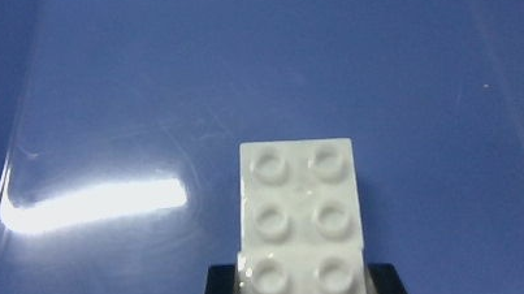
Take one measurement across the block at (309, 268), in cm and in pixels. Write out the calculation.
Physical span ~ 3.1 cm
Opposite edges: (236, 272), (365, 266)
Apparent span = sqrt((365 - 236)**2 + (272 - 266)**2) = 129 px
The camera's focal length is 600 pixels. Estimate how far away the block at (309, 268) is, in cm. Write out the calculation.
Distance from the camera = focal length * physical span / apparent span = 600 * 3.1 / 129 = 14.4 cm
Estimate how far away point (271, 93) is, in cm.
20.6
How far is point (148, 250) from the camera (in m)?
0.180
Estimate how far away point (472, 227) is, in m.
0.179
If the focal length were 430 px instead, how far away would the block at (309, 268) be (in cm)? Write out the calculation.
Distance from the camera = focal length * physical span / apparent span = 430 * 3.1 / 129 = 10.3 cm
